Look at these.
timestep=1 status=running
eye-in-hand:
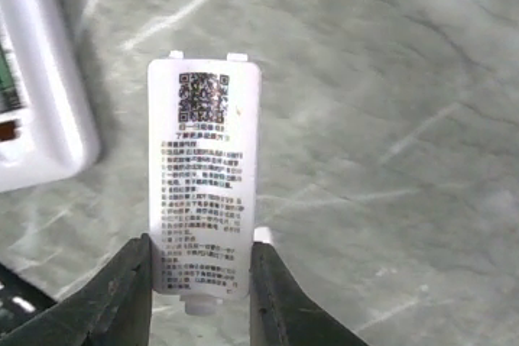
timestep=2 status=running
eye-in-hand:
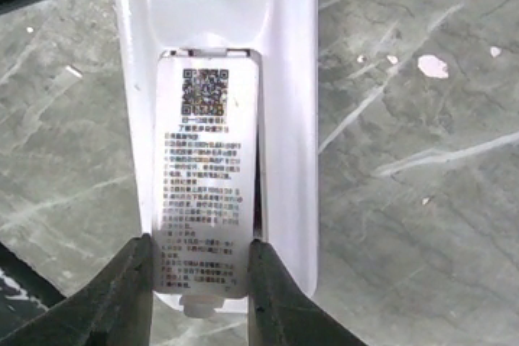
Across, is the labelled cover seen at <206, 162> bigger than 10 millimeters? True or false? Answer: True
